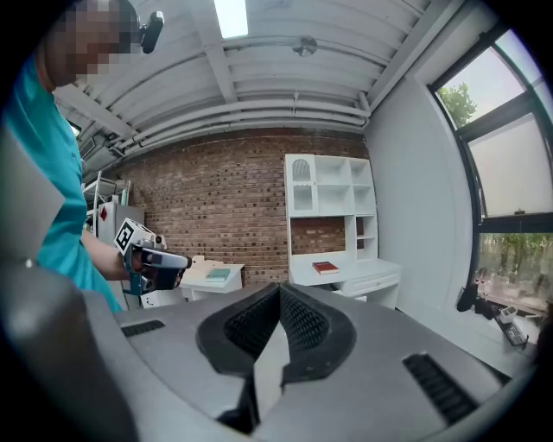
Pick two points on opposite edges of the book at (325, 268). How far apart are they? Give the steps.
Physical size ~ 20.0 cm
Edge pixels: (314, 268), (337, 268)
Apparent size = 337 - 314 = 23 px
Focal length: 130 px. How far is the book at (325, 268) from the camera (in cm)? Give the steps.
Depth = focal length * physical size / apparent size = 130 * 20.0 / 23 = 113.0 cm
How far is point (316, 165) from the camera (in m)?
1.46
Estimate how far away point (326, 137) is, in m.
1.63
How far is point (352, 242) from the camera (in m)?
1.34
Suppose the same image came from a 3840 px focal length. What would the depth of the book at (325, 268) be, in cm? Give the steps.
Depth = focal length * physical size / apparent size = 3840 * 20.0 / 23 = 3339.1 cm
